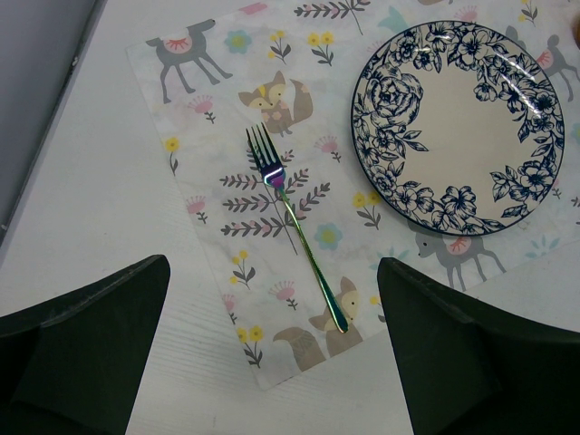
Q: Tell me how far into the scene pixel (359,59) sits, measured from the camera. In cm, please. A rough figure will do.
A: It's about 36 cm away.
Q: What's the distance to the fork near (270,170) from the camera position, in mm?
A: Looks like 339 mm.
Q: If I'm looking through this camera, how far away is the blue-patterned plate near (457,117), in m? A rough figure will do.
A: Roughly 0.36 m from the viewpoint.
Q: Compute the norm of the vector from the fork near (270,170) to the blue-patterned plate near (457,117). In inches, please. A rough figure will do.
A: About 8 in, straight-line.
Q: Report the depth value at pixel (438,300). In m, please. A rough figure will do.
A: Depth: 0.10 m.
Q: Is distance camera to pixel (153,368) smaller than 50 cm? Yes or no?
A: yes
